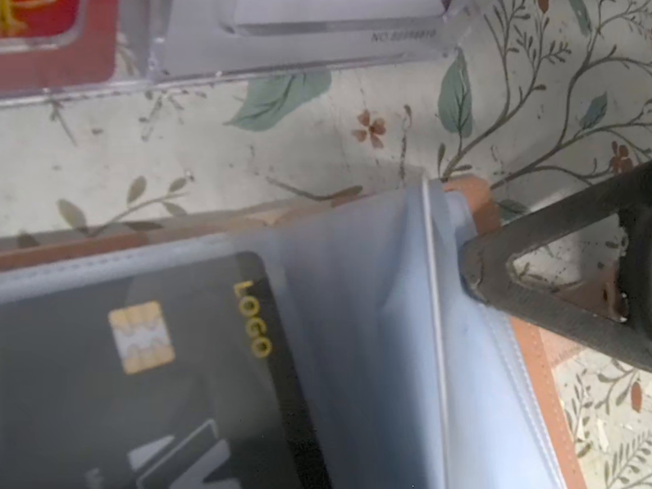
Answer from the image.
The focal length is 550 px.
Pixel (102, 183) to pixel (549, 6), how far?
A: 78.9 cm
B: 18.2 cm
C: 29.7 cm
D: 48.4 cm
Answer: B
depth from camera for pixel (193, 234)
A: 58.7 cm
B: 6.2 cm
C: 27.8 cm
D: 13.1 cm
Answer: D
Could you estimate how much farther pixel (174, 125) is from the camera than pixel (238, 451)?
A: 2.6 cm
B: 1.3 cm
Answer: A
